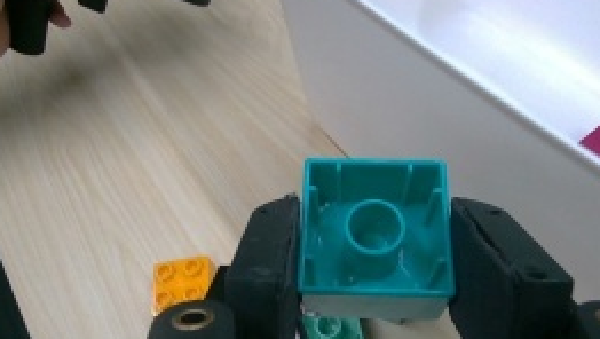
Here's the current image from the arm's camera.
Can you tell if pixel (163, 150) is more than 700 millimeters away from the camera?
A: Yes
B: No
B

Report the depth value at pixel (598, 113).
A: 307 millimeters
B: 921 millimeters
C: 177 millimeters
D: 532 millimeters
A

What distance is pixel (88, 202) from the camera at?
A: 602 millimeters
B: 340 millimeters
B

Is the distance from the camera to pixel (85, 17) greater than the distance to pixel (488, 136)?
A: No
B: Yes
B

